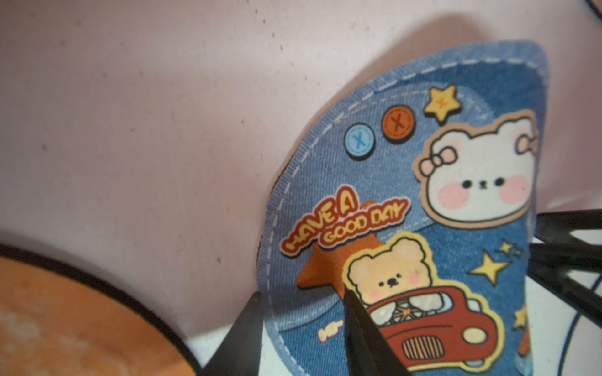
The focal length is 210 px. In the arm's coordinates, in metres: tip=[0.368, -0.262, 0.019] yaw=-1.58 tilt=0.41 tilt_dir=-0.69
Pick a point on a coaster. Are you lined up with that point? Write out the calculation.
Coaster: at (400, 205)
Spot straight below the gripper: (299, 301)
Error right in the image ≈ 0.044 m
Error up in the image ≈ 0.042 m
Image right, in the arm's axes = (cos(yaw), sin(yaw)) = (cos(-1.58), sin(-1.58)) = (-0.009, -1.000)
Image up, in the arm's axes = (-sin(yaw), cos(yaw)) = (1.000, -0.009)
Move = error right * image right + error up * image up = 0.044 * (-0.009, -1.000) + 0.042 * (1.000, -0.009) = (0.042, -0.044) m
New position = tip + move = (0.368, -0.262) + (0.042, -0.044) = (0.410, -0.306) m
Distance to move = sqrt(0.042^2 + (-0.044)^2) = 0.061 m
Lined up (within 0.02 m)? 0.061 >= 0.02, so no
